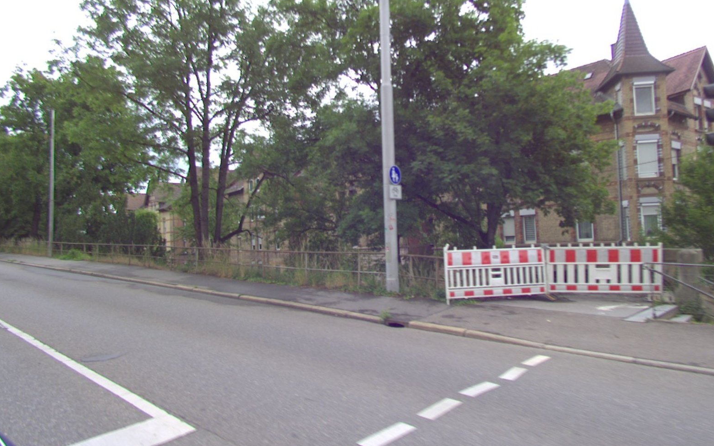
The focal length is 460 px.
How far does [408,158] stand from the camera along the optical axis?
12.6 m

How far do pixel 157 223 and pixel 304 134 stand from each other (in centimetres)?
1861

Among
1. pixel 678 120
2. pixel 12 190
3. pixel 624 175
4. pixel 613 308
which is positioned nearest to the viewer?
pixel 613 308

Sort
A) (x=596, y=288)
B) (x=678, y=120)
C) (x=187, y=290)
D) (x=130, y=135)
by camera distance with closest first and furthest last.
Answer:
(x=596, y=288) → (x=187, y=290) → (x=130, y=135) → (x=678, y=120)

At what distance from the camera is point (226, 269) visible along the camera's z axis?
15.1m

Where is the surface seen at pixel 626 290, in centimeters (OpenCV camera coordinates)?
(529, 127, 880)

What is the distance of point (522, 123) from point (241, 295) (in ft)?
25.9

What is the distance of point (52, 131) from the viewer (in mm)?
33681

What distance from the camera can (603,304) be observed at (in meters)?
8.46

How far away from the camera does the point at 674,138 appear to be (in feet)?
83.6

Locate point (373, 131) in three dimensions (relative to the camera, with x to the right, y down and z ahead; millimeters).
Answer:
(461, -2372, 12198)

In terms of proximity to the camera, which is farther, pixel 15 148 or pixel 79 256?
pixel 15 148

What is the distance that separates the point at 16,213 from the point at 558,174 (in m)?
39.2

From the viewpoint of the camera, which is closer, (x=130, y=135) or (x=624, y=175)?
(x=130, y=135)

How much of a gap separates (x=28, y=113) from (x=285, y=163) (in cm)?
2947

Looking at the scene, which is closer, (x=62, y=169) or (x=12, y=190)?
(x=62, y=169)

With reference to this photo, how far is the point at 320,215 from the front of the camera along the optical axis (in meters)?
18.3

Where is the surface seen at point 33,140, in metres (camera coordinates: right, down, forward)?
(-24.38, -6.06, 35.33)

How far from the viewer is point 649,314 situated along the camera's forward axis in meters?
7.30

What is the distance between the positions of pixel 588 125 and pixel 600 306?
5958 millimetres

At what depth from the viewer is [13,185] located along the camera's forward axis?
36973 mm

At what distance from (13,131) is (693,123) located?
48.2 meters

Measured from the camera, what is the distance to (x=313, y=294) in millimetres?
10570
